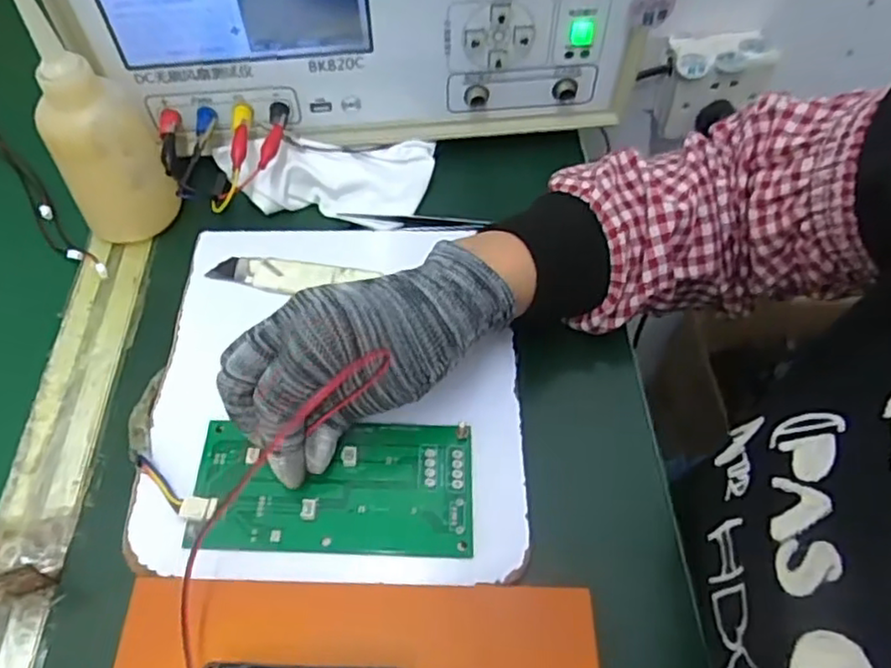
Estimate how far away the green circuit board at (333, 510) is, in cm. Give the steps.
Edges: (194, 487), (472, 492)
True size ~ 13.4 cm
Apparent size = sqrt((472 - 194)**2 + (492 - 487)**2) = 278 px
Focal length ~ 660 px
Depth = focal length * true size / apparent size = 660 * 13.4 / 278 = 31.8 cm
